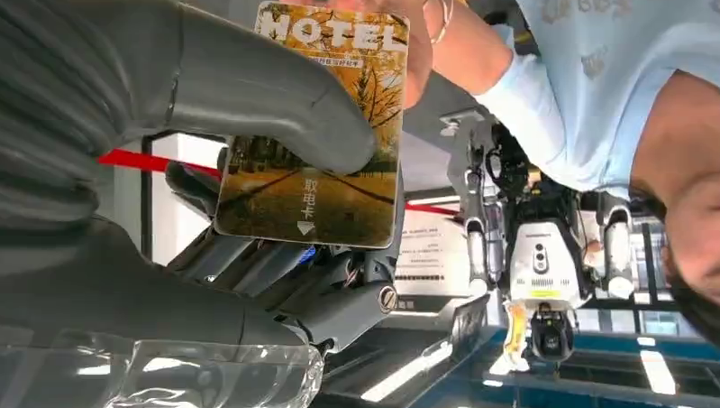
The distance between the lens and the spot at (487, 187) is 1.945m.
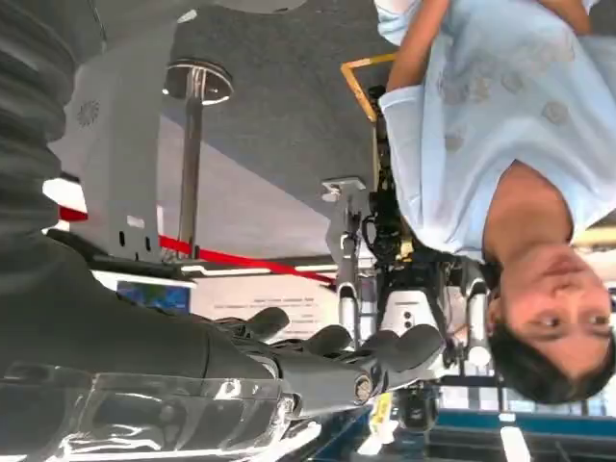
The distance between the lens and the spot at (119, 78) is 1.373m.
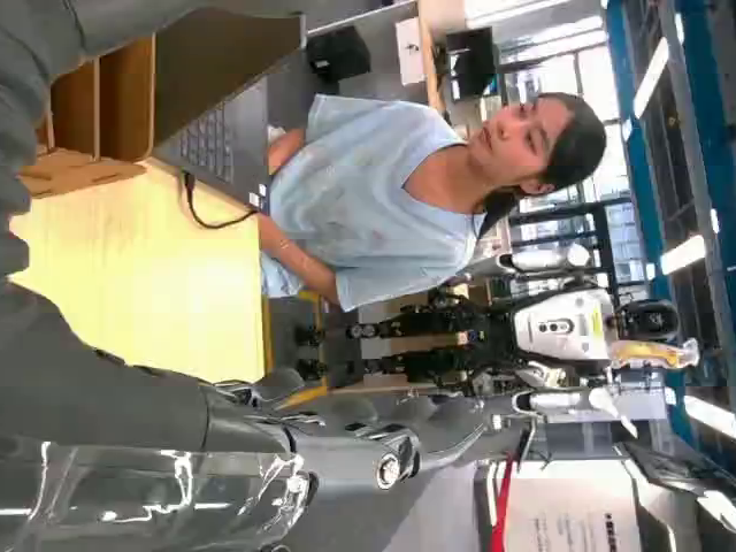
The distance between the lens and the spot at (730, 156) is 4.109m.
